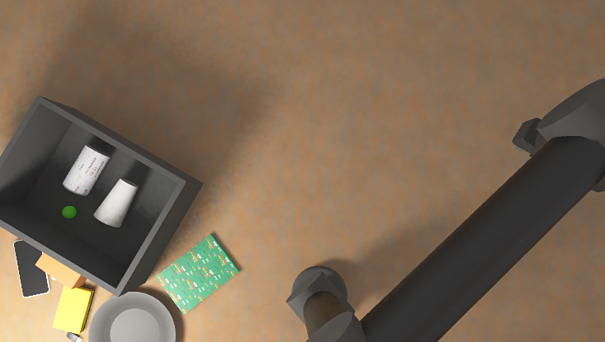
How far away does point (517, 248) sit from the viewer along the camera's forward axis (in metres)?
0.574

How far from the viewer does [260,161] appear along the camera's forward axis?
1.203 meters

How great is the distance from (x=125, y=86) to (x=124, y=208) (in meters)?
0.332

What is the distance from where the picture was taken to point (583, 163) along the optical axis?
0.589m

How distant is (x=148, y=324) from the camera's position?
1.181 m

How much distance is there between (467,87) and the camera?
3.953ft

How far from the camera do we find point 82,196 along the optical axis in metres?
1.202

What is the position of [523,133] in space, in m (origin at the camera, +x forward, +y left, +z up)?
(0.782, -0.380, 0.064)

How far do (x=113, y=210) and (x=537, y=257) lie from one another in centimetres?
108.7

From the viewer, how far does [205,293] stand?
117.7cm

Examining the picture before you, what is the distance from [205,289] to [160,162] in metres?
0.348

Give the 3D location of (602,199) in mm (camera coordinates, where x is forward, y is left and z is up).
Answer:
(1183, -781, -73)

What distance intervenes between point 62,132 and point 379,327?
100.6cm

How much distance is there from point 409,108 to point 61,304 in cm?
103.4

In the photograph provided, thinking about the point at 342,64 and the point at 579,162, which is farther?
the point at 342,64

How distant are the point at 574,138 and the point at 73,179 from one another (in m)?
1.077

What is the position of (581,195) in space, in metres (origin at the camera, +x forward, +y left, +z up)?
(0.598, -0.367, -0.032)

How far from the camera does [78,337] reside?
117.9 centimetres

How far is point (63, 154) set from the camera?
120.9 cm
